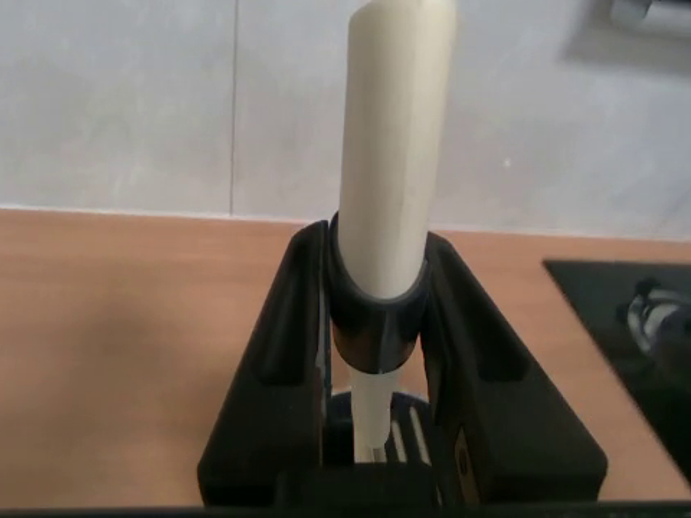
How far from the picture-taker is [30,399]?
0.43m

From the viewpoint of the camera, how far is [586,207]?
705 millimetres

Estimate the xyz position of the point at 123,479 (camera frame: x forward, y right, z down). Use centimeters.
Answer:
(40.2, -19.6, 19.5)

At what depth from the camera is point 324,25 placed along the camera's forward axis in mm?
527

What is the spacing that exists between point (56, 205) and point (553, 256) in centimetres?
71.8

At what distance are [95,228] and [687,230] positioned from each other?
2.842 feet

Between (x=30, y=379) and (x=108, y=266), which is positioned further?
(x=108, y=266)

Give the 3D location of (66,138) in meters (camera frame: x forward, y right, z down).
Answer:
(0.611, -0.370, -0.160)

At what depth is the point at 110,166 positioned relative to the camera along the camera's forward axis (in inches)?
25.55

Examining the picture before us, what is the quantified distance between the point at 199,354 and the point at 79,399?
0.12 metres

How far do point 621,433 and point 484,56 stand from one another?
413 mm

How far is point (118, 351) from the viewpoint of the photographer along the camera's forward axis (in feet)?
1.62

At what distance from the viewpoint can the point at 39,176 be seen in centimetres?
64.3

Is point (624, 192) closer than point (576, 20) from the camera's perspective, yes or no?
No

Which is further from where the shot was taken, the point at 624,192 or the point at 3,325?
the point at 624,192

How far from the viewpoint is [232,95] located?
586 millimetres

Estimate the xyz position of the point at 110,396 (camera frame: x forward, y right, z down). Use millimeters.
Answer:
(455, -234, 136)

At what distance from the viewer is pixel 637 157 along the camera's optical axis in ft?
2.10

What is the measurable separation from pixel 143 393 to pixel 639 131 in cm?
67.5

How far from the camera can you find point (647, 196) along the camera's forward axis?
68.8 cm

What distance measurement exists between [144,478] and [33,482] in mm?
89
